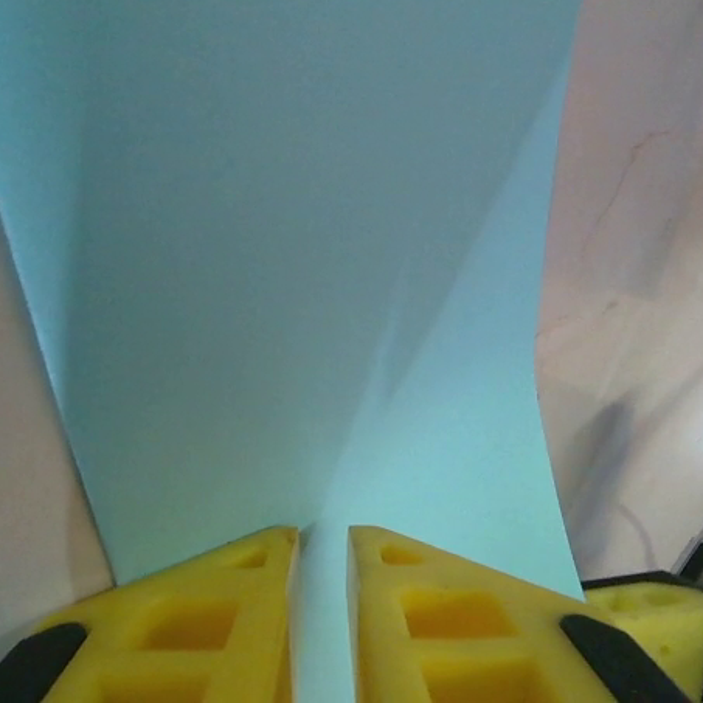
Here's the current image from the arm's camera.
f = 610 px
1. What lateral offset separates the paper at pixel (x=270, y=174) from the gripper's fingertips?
Left by 6 millimeters
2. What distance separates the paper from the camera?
69 millimeters
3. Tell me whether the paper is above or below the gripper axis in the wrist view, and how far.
Up by 58 millimeters
